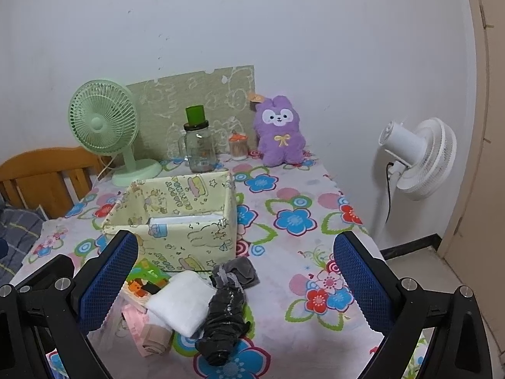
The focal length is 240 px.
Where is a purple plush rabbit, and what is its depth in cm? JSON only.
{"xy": [276, 121], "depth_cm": 66.6}
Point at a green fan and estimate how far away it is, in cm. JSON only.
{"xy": [102, 117], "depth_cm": 53.3}
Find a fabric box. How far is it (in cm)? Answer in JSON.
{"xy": [197, 237], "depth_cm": 30.6}
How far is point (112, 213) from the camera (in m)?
0.344
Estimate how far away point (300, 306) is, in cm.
26.1
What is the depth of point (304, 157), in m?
0.695
